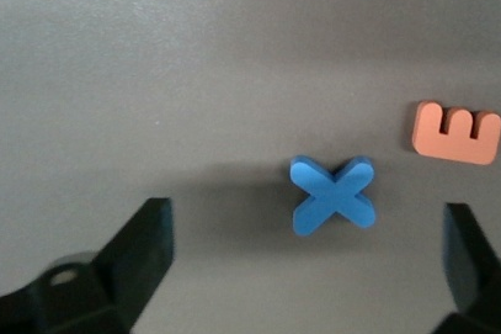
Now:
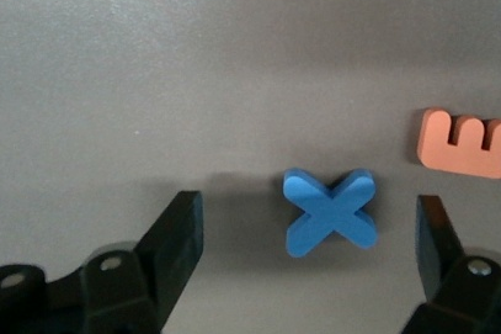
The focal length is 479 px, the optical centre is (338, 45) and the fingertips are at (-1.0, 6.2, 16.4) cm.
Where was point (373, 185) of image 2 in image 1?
[372, 170]
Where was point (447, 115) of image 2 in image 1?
[439, 107]
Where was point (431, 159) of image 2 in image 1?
[424, 147]
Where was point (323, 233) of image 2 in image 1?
[326, 214]
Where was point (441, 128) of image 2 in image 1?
[433, 119]
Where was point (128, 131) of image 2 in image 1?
[149, 122]
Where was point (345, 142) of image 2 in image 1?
[346, 131]
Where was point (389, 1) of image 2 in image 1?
[386, 3]
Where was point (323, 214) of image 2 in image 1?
[326, 197]
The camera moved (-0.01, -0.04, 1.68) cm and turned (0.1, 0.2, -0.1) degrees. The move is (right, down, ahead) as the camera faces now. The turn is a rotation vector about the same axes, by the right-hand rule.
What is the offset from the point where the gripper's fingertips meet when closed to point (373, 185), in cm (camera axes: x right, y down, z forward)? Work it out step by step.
Same point in image 1: (372, 170)
Lens distortion: small
With the camera's turn undone = (372, 170) rotated by (-0.1, -0.2, 0.1) degrees = (370, 171)
Disparity in y = 171 - 185 = -14 px
Pixels from centre = 171 - 45 = 126 px
Depth = (focal length · move down - pixels from centre · move ahead) / disparity = (479 · (-0.04) - 126 · 1.68) / (-14) = (-19.16 - 211.68) / (-14) = -230.84 / (-14) = 16.5 cm
Right of the camera = (x - centre x) · depth / focal length = (373 - 338) · 16.5 / 479 = 1.2 cm
Down from the camera = (y - centre y) · depth / focal length = (185 - 45) · 16.5 / 479 = 4.8 cm
From the fingertips = (right, down, depth) - fingertips = (1.2, 4.8, 16.5) - (-1.0, 6.2, 16.4) = (2.2, -1.4, 0.1) cm
Between the fingers? maybe
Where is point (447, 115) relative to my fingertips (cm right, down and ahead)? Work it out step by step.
Same point in image 1: (439, 107)
Lens distortion: small
With the camera's turn undone = (439, 107) rotated by (-0.1, -0.2, 0.1) degrees = (437, 108)
Disparity in x = 437 - 447 = -10 px
Pixels from centre = 437 - 338 = 99 px
Depth = (focal length · move right - pixels from centre · move ahead) / disparity = (479 · (-0.01) - 99 · 1.68) / (-10) = (-4.79 - 166.32) / (-10) = -171.11 / (-10) = 17.1 cm
Right of the camera = (x - centre x) · depth / focal length = (447 - 338) · 17.1 / 479 = 3.9 cm
Down from the camera = (y - centre y) · depth / focal length = (115 - 45) · 17.1 / 479 = 2.5 cm
From the fingertips = (right, down, depth) - fingertips = (3.9, 2.5, 17.1) - (-1.0, 6.2, 16.4) = (4.9, -3.7, 0.7) cm
Between the fingers? no
